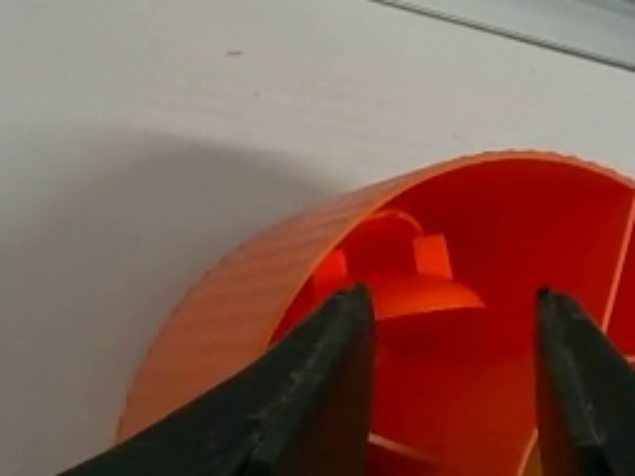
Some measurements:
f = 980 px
closest to cam between the spot at (x=487, y=313) and the spot at (x=417, y=179)? Format: JSON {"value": "spot at (x=417, y=179)"}
Quick one: depth of the spot at (x=28, y=425)? Measure in millimetres. Format: JSON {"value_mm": 249}
What's the 3D distance the spot at (x=529, y=457) to the spot at (x=487, y=313)? Measure in millimetres. Format: JSON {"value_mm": 56}
What is the depth value of the spot at (x=8, y=219)? Measure in millimetres. Format: JSON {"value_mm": 251}
In this picture, how far from the camera is the spot at (x=556, y=326)? Measure in millimetres. Format: JSON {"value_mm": 124}
Say the depth of the spot at (x=447, y=219). Measure in millimetres. Format: JSON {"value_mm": 229}
Determine whether the spot at (x=529, y=457) is located at a distance greater than 270 mm from the camera. Format: JSON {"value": false}
